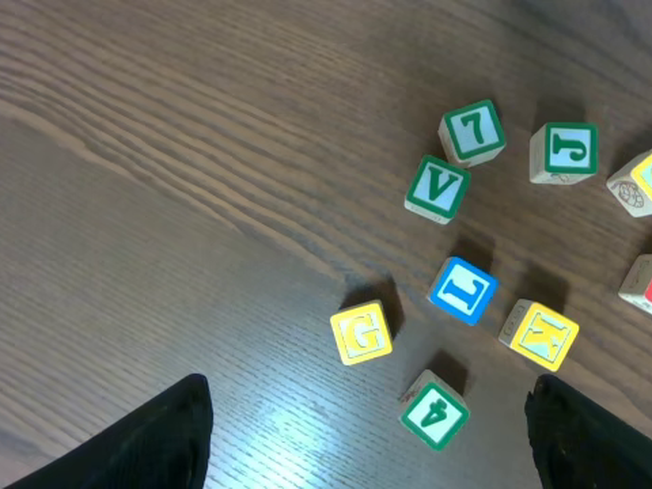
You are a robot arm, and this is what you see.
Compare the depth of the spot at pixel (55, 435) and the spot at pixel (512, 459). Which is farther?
the spot at pixel (55, 435)
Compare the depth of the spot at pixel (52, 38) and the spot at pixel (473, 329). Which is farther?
the spot at pixel (52, 38)
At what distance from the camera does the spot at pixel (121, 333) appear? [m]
approximately 0.309 meters
